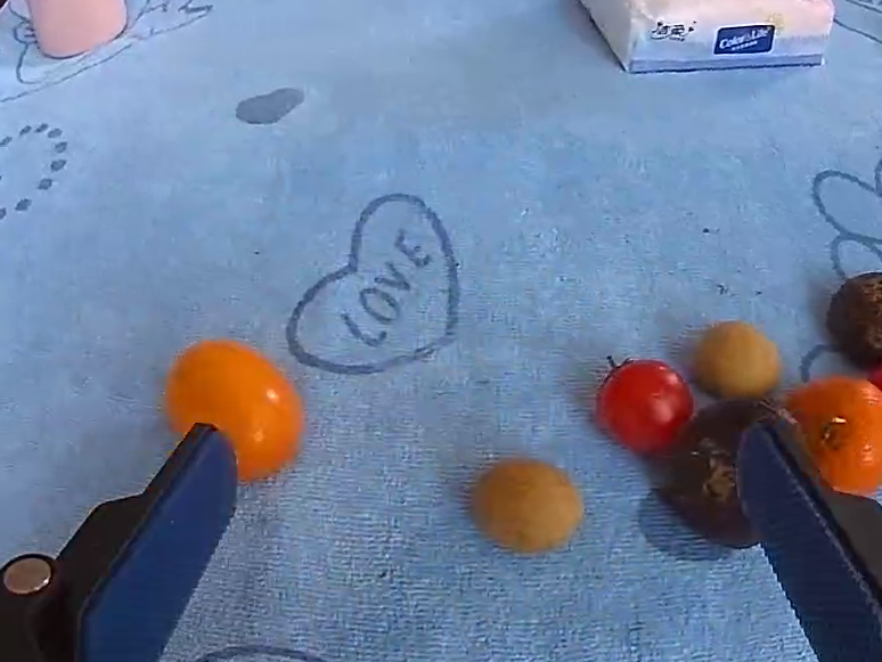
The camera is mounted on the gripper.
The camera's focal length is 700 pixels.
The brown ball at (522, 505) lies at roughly 6.6 in from the camera.
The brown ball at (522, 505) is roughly 1.1 in across.
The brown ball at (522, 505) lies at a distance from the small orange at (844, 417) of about 3.6 in.
